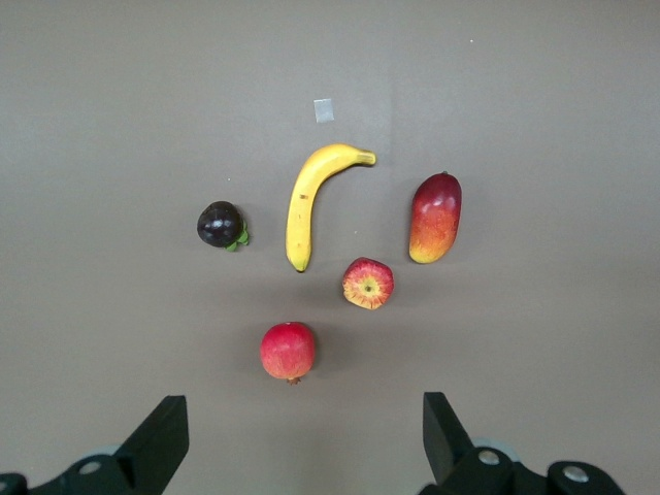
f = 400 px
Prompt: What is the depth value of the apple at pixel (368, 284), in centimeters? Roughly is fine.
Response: About 52 cm

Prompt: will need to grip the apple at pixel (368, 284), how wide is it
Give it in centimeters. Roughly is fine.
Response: About 7 cm

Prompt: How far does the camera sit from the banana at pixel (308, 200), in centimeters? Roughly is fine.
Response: About 53 cm

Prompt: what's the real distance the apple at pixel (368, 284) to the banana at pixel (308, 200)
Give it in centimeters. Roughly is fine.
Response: About 14 cm

